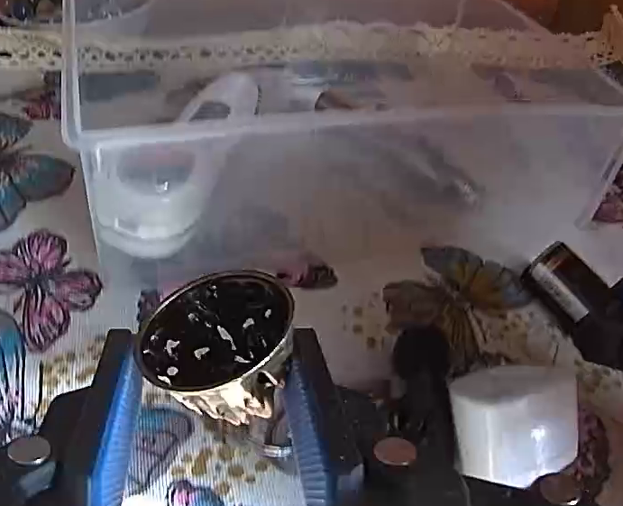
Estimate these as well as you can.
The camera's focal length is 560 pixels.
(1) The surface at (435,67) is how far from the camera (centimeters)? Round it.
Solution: The depth is 38 cm.
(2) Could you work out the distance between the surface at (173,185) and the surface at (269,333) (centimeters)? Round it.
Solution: roughly 7 cm
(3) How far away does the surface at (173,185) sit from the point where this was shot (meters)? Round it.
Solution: Maybe 0.17 m.
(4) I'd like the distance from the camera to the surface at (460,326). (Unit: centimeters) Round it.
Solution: I'd say 21 cm.
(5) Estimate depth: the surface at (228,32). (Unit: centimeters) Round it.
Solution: Looks like 32 cm.
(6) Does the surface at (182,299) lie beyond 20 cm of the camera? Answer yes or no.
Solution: no
